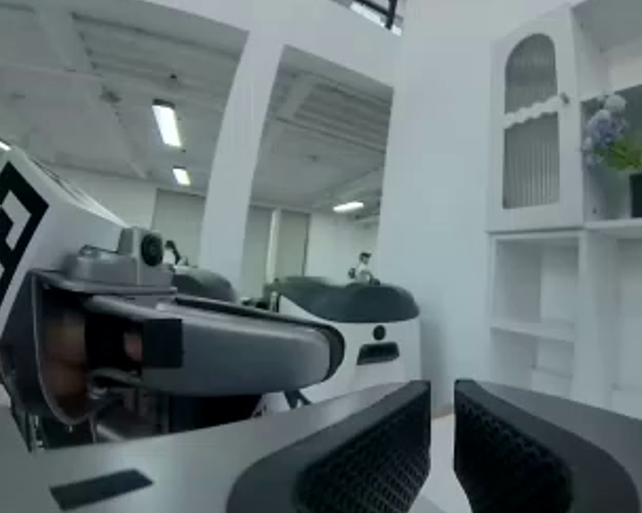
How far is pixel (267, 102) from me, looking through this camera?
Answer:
Roughly 1.72 metres from the viewpoint.
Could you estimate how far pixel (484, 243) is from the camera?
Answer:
1.11 metres.
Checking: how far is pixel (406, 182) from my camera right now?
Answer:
That's 1.69 metres.
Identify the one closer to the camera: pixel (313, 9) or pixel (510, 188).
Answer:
Pixel (510, 188), I think.
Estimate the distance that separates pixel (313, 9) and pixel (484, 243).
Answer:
Around 1.77 metres.
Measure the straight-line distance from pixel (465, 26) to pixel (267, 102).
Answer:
My estimate is 1.15 metres.
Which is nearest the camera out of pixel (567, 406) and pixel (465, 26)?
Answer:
It looks like pixel (567, 406) is nearer.
